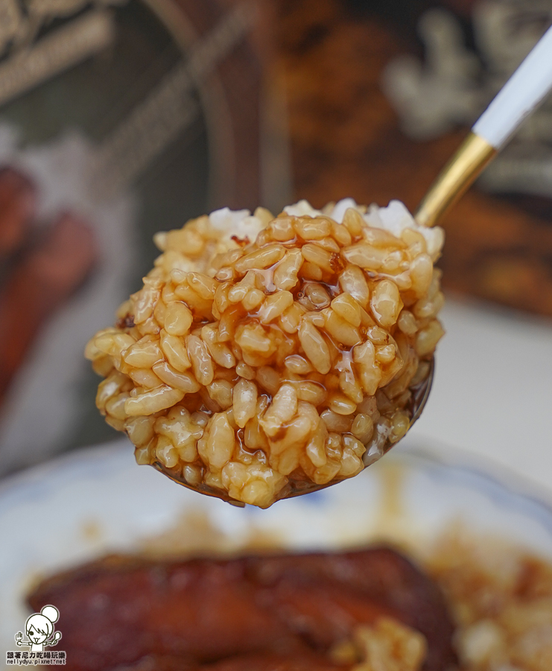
Relative to the camera, pixel 94,15 sits at a depth of 0.19m.
Relative to the camera, pixel 349,514 sits at a depth of 0.19m.
Relative to the camera, the scoop of rice sits at a depth of 0.12m.
Relative to the camera, pixel 337,455 sits at a depth of 0.13m.
Relative to the camera, the spoon bowl sits at a depth of 0.13m.
Relative to the camera, pixel 1,92 sits at a depth of 0.17m.
The distance from the spoon bowl at 305,484 to the scoop of rice at 273,345 is 0.02m.
In the real scene, pixel 337,455 and pixel 94,15 are separated by 0.11m, point to point.
